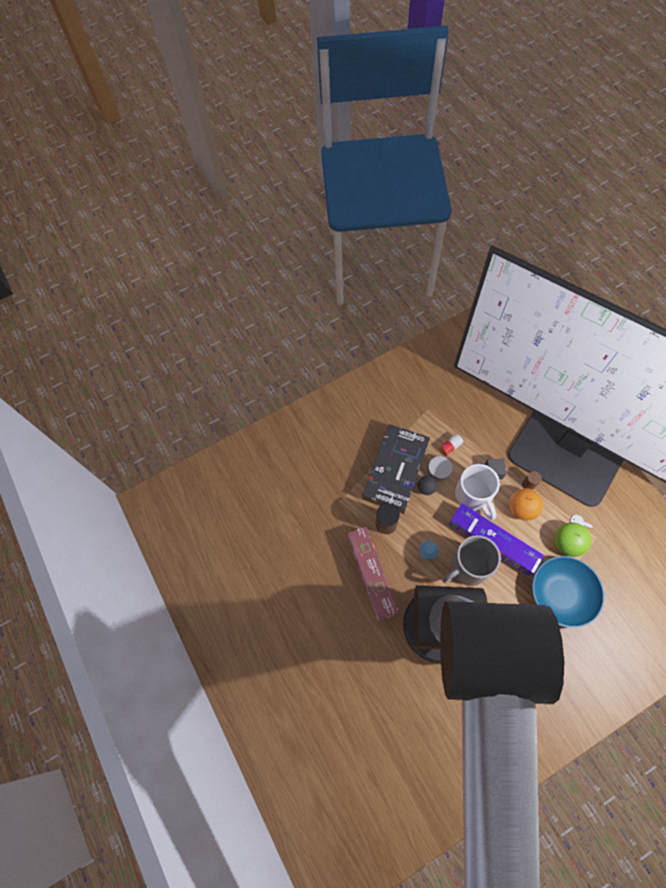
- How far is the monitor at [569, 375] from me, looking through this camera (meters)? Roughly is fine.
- 1.1 m.
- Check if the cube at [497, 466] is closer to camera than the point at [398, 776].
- No.
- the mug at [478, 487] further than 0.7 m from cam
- Yes.
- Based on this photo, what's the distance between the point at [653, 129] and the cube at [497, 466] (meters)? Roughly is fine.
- 2.5 m.
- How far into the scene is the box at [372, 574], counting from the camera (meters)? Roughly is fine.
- 1.2 m.
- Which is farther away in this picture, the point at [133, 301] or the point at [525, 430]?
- The point at [133, 301].
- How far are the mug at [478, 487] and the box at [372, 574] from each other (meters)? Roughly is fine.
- 0.3 m.
